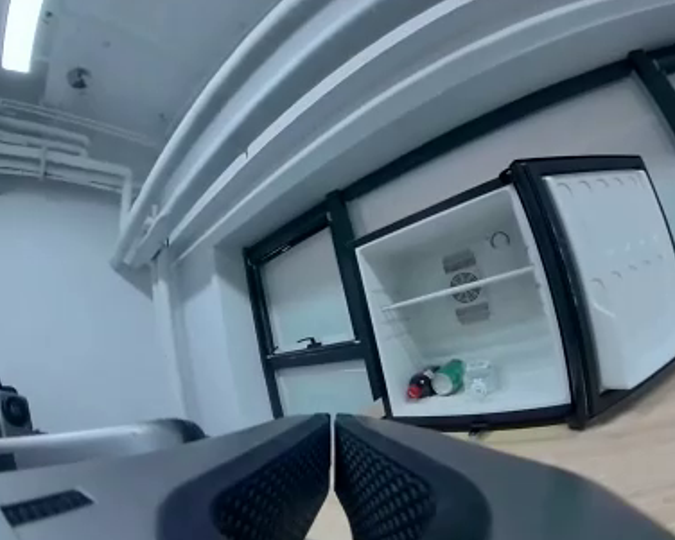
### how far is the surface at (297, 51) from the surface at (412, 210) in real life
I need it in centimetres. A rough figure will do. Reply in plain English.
Measured in 3D, the distance from the surface at (412, 210) to the surface at (297, 51) is 88 cm.

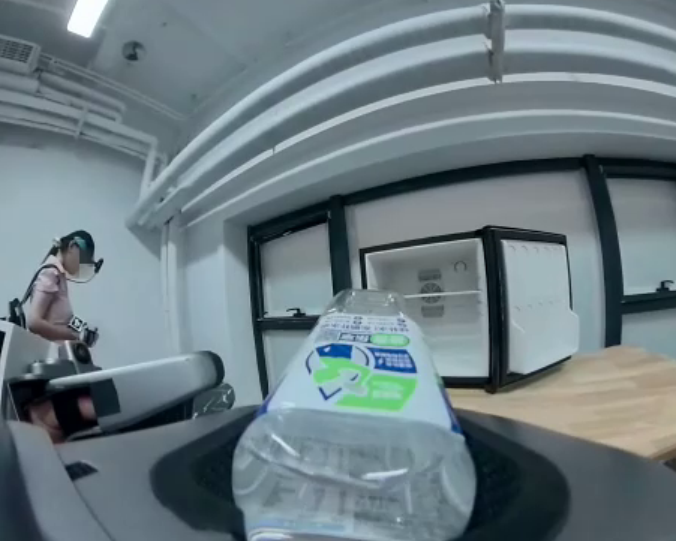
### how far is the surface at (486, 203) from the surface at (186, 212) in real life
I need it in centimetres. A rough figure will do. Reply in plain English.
Measured in 3D, the distance from the surface at (186, 212) to the surface at (486, 203) is 246 cm.

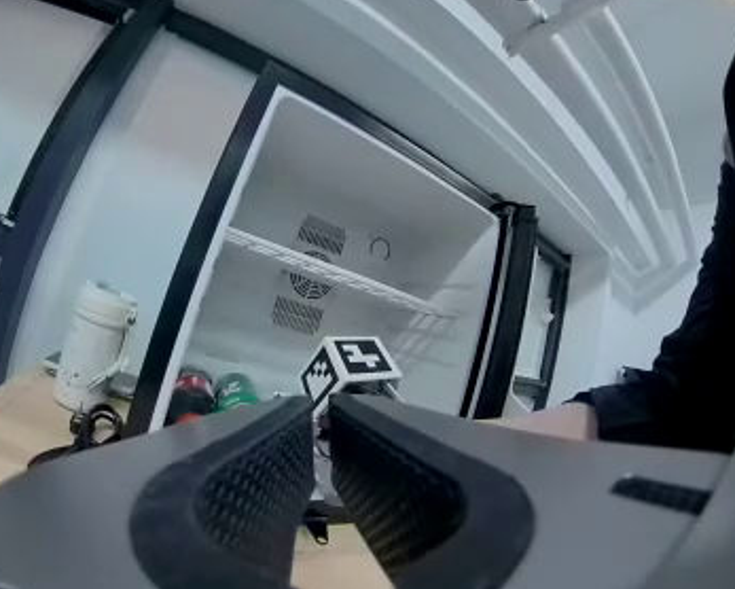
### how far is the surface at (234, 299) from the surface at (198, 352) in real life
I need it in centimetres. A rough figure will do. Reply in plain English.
Measured in 3D, the distance from the surface at (198, 352) to the surface at (234, 299) is 10 cm.

